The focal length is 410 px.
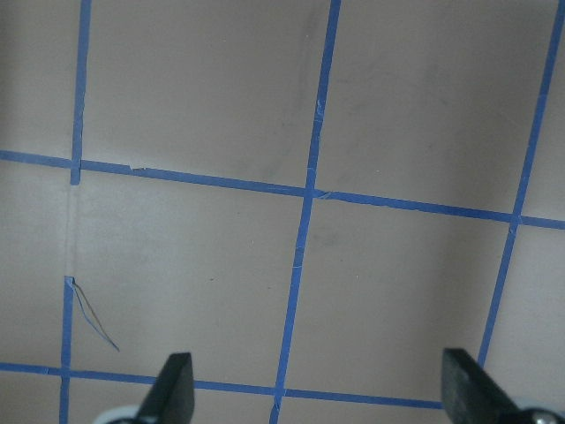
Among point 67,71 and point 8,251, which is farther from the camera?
point 8,251

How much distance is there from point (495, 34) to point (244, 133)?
283 millimetres

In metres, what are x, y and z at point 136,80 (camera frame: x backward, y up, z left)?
(-0.415, 0.133, 0.149)

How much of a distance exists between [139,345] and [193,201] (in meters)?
0.179

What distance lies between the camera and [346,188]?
0.448 m

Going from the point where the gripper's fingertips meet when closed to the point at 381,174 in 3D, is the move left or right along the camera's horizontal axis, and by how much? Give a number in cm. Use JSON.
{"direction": "right", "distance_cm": 9.4}

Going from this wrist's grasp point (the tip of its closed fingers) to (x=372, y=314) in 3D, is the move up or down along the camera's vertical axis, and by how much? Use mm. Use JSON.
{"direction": "down", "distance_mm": 62}

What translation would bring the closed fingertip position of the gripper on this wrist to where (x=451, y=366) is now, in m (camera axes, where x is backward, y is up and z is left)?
(0.024, 0.007, -0.044)

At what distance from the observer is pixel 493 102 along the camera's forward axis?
17.36 inches

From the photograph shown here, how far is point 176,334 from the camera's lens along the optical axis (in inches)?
18.38

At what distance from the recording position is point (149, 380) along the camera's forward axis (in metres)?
0.475

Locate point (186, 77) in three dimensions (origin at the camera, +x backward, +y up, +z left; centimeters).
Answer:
(-41.7, 13.7, 9.9)

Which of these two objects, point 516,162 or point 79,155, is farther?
point 516,162

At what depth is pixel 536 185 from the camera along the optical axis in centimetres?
46.1

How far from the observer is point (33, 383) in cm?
46.7

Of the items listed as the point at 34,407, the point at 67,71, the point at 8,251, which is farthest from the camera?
the point at 34,407

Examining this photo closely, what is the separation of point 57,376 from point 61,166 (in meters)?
0.241

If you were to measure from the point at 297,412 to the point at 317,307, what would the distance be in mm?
135

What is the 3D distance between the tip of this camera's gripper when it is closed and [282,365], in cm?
34.5

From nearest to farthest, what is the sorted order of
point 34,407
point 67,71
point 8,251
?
point 67,71 → point 8,251 → point 34,407

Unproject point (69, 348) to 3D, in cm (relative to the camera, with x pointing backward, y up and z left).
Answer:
(-46.2, -15.4, 24.3)

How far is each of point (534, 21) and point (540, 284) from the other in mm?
294

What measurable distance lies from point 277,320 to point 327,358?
7.6 centimetres

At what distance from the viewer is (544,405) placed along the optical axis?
513 millimetres

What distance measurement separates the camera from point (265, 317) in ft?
1.542

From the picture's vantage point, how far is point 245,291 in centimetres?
46.3

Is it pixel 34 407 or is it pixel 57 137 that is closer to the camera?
pixel 57 137
